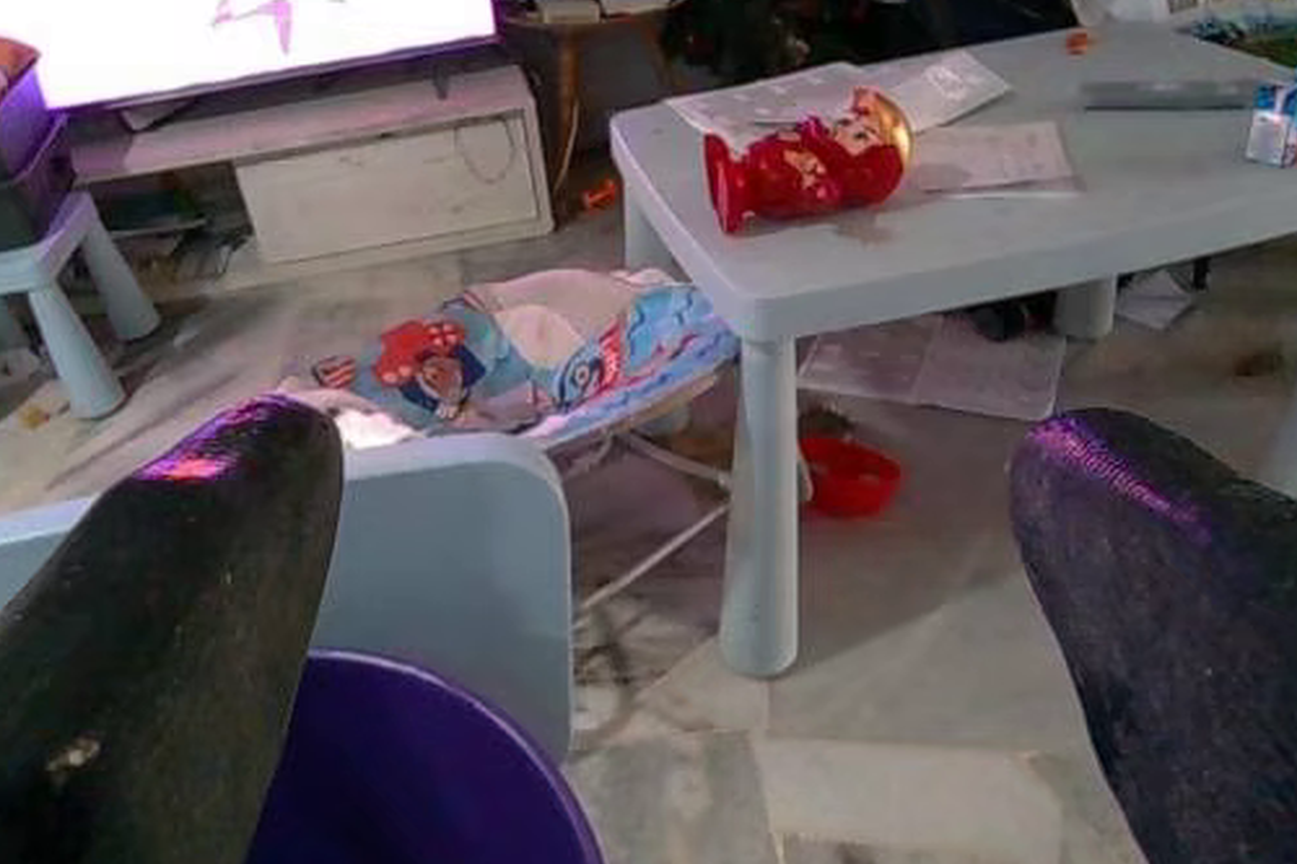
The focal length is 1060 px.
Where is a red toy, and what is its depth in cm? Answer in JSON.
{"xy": [810, 169], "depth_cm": 93.7}
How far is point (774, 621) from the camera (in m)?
1.083
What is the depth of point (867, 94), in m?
0.965
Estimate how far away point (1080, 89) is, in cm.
114.9
